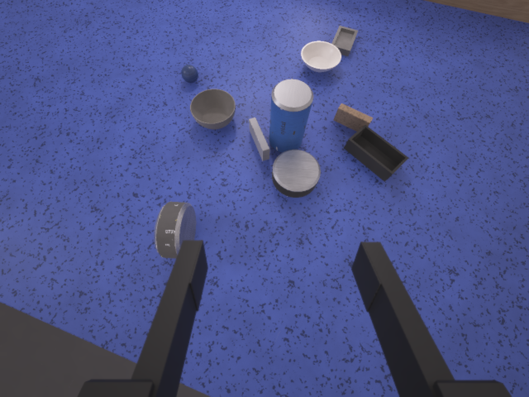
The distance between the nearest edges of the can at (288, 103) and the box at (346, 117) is 0.08 metres.
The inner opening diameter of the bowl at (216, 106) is 0.08 metres.
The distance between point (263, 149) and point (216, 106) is 0.16 metres.
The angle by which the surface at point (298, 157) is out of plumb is 90 degrees.
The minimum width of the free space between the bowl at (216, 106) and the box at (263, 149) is 0.03 metres.
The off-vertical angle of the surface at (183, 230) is 1 degree.
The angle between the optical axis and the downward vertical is 23 degrees.
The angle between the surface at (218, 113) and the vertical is 90 degrees.
